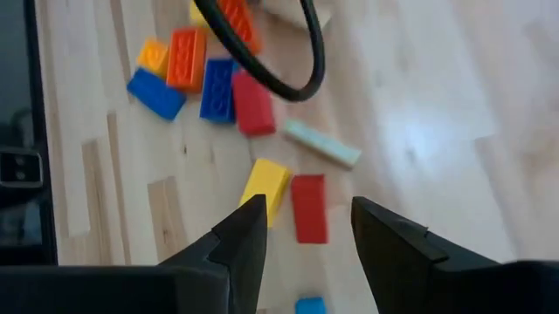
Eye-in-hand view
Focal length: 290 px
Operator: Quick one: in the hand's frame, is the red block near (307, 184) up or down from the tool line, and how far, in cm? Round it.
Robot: down 6 cm
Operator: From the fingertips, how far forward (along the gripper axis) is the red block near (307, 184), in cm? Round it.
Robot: about 14 cm
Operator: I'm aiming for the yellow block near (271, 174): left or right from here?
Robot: left
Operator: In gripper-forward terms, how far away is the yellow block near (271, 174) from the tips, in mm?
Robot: about 137 mm
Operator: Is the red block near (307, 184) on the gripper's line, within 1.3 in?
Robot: no
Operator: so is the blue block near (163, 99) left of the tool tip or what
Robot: yes
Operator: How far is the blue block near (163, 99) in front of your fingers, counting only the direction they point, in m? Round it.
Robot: about 0.21 m
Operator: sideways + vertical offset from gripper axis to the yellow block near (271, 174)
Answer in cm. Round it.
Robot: left 2 cm, down 5 cm
